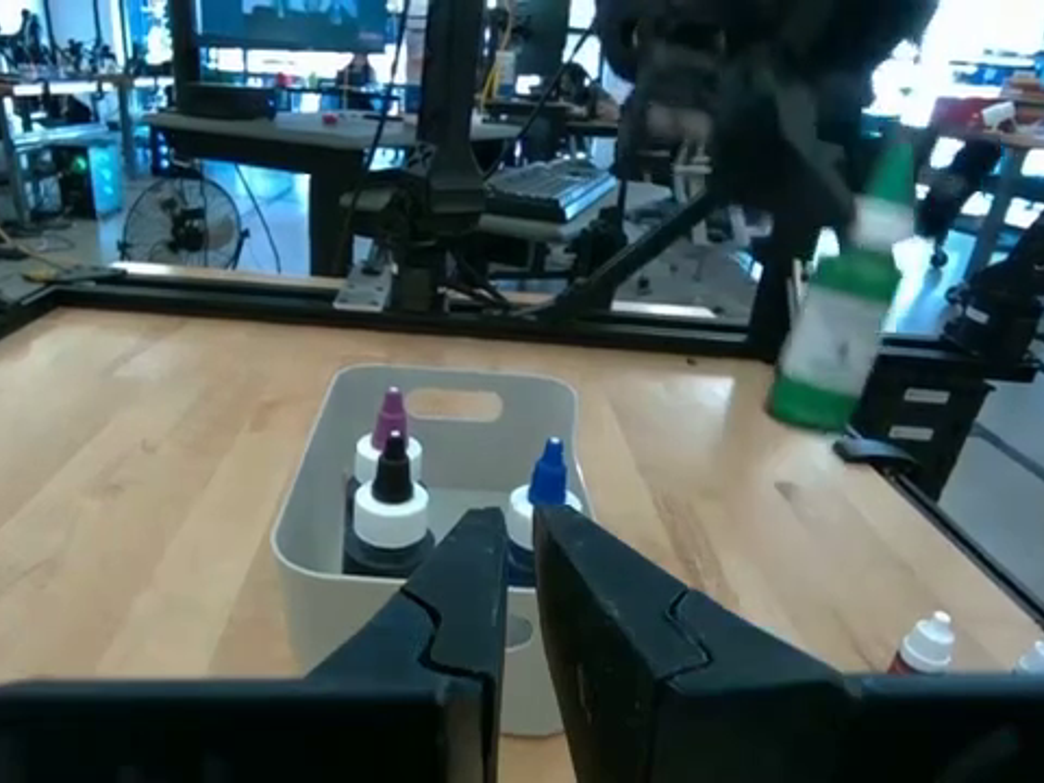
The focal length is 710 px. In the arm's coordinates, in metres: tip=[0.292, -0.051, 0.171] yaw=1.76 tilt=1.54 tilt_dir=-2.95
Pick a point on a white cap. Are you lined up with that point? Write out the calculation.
White cap: pixel (925, 651)
Where the gripper would land if it went straight down: below the picture
Gap right in the picture ≈ 0.205 m
Gap up in the picture ≈ 0.141 m
Picture right, in the arm's axes = (cos(yaw), sin(yaw)) = (cos(1.76), sin(1.76)) = (-0.188, 0.982)
Picture up, in the arm's axes = (-sin(yaw), cos(yaw)) = (-0.982, -0.188)
Move = gap right × picture right + gap up × picture up = 0.205 × (-0.188, 0.982) + 0.141 × (-0.982, -0.188) = (-0.177, 0.175) m
New position = tip + move = (0.292, -0.051) + (-0.177, 0.175) = (0.115, 0.124) m
Length of the move = √((-0.177)² + 0.175²) = 0.249 m
Lined up (within 0.02 m)? 0.249 ≥ 0.02, so no
